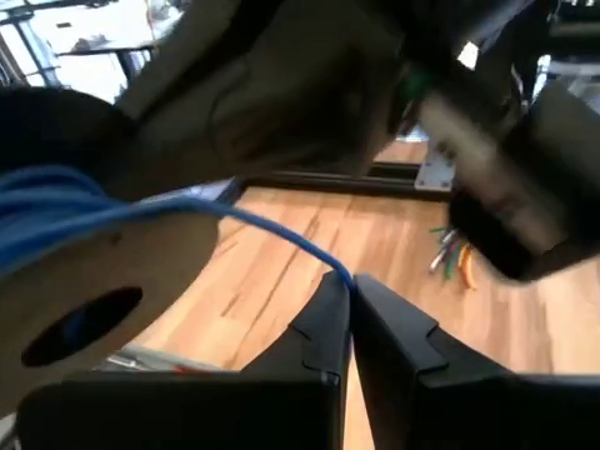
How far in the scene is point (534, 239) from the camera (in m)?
0.107

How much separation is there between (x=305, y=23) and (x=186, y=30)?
35mm

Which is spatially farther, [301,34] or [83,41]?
[83,41]

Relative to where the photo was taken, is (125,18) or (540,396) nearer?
(540,396)

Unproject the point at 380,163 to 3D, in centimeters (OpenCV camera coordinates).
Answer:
(14.0, -10.7, 70.2)

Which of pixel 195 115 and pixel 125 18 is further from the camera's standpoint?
pixel 125 18

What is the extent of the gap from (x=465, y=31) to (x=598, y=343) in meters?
0.396

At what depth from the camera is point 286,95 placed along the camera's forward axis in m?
0.106

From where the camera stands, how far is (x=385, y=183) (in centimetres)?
65.4

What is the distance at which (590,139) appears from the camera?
84 millimetres

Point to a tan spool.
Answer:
[89,288]

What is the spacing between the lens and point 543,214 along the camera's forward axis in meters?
0.099

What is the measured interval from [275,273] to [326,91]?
43.7 centimetres

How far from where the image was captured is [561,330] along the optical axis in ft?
1.317

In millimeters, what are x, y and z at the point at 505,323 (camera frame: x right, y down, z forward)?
(216, 103, 418)

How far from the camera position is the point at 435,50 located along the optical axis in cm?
11.0

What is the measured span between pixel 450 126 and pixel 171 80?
7.7 cm

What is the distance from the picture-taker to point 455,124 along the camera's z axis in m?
0.111
